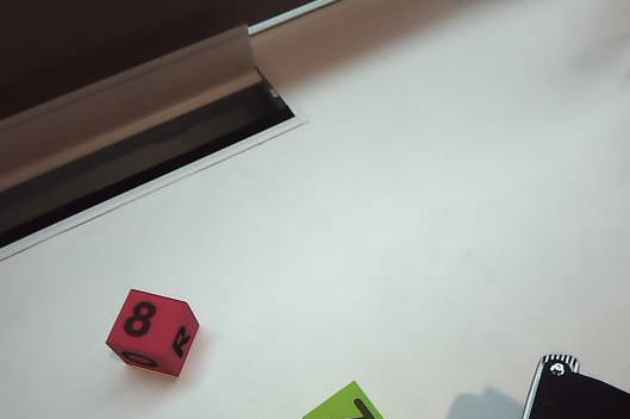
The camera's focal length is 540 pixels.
- Give me the range from the camera to the magenta block @ <151, 332>.
- 17.3 inches
- Would you say the magenta block @ <151, 332> is wider than 7 inches? Yes or no?
- no
